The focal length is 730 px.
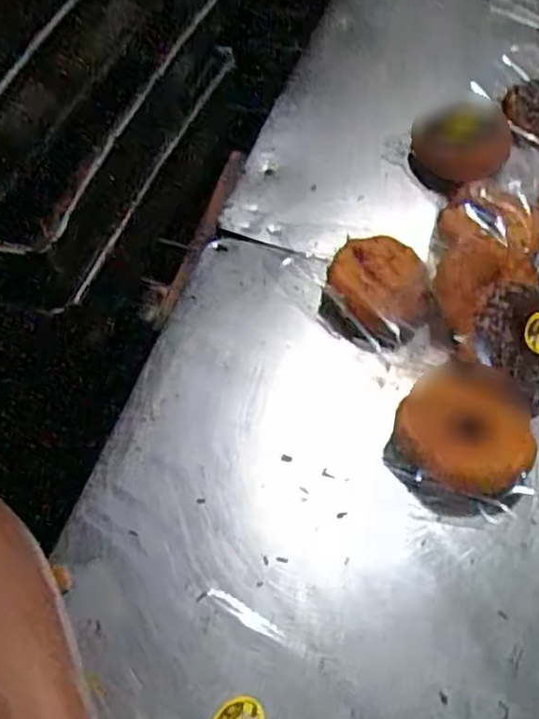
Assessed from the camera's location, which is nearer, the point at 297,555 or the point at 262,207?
the point at 297,555

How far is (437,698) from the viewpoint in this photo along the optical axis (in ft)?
1.606

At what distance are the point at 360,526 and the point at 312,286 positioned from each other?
237 mm

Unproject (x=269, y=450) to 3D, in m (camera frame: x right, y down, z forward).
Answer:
(0.000, 0.073, 0.579)

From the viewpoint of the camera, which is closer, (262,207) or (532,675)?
(532,675)

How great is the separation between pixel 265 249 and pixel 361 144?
0.171 meters

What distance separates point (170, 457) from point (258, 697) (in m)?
0.189

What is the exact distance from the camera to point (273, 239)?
2.332ft

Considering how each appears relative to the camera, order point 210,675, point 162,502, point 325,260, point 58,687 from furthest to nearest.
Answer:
point 325,260 → point 162,502 → point 210,675 → point 58,687

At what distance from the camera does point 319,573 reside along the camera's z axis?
52.6 centimetres

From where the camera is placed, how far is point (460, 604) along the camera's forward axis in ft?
1.701

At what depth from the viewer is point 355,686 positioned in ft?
1.609

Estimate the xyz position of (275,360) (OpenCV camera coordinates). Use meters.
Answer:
(0.005, 0.001, 0.633)

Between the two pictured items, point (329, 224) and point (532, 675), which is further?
point (329, 224)

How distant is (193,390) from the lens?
2.008ft

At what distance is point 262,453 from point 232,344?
0.380ft

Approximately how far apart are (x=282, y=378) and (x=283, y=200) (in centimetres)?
21.3

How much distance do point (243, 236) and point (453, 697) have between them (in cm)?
44.2

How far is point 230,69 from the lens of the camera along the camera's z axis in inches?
29.96

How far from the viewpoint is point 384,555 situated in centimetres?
53.3

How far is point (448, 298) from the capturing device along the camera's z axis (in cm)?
62.9

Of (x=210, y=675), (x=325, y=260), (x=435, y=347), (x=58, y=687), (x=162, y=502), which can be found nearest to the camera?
(x=58, y=687)

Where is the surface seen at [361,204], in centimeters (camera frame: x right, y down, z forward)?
(9.5, -15.8, 74.2)
